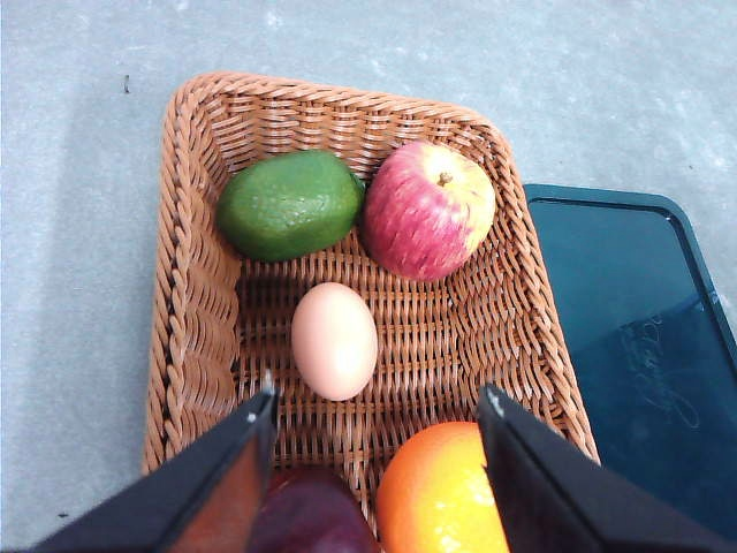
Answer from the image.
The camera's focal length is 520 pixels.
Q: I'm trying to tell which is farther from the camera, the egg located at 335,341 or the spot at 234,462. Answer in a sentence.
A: The egg located at 335,341 is the farther one.
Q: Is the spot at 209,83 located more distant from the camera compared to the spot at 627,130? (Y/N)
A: N
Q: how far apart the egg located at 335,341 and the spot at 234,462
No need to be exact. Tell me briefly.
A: Roughly 16 centimeters in a straight line.
